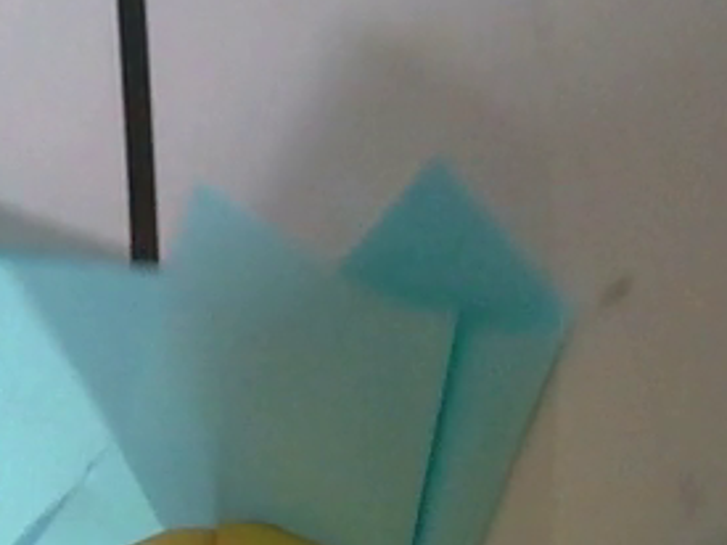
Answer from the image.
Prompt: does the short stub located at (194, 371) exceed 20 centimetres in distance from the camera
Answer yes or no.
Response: no

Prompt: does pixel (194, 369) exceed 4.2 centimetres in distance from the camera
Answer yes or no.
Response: yes

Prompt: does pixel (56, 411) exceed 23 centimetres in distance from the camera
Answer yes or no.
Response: no

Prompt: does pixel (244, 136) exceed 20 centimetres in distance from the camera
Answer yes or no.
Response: no

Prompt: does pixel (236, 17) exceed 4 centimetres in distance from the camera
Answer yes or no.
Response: yes

